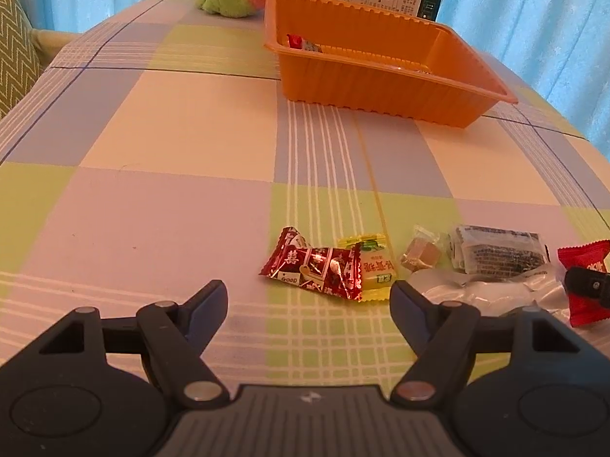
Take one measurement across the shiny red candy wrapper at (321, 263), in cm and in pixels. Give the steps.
Real size ≈ 4.8 cm
Edge pixels: (273, 251), (361, 274)
Size in the image = √((361 - 273)² + (274 - 251)²) = 91 px
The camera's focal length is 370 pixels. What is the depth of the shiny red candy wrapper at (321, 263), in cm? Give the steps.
Depth = focal length · real size / size in the image = 370 · 4.8 / 91 = 19.5 cm
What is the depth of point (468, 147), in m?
0.356
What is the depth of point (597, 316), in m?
0.191
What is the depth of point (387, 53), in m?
0.480
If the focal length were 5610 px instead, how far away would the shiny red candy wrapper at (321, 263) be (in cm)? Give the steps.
Depth = focal length · real size / size in the image = 5610 · 4.8 / 91 = 295.9 cm
